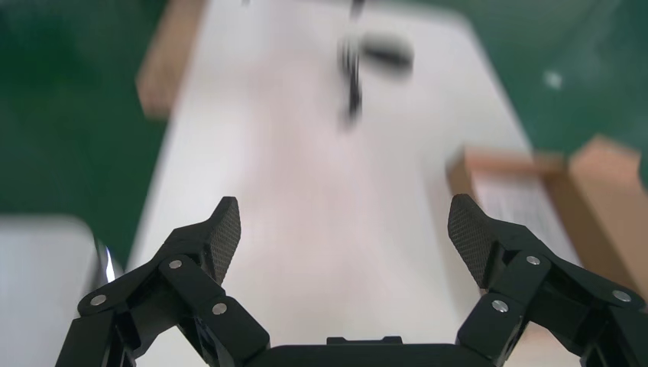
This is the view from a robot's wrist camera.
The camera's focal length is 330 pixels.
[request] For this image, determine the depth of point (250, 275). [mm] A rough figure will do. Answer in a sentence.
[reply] It's about 264 mm away.
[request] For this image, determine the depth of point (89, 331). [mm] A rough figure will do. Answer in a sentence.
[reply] It's about 75 mm away.
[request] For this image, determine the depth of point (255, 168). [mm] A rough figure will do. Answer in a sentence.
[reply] It's about 318 mm away.
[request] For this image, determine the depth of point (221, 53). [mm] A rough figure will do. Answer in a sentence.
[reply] It's about 391 mm away.
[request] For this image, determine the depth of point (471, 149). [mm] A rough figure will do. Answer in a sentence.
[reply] It's about 421 mm away.
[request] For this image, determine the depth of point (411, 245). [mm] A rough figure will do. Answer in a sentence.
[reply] It's about 320 mm away.
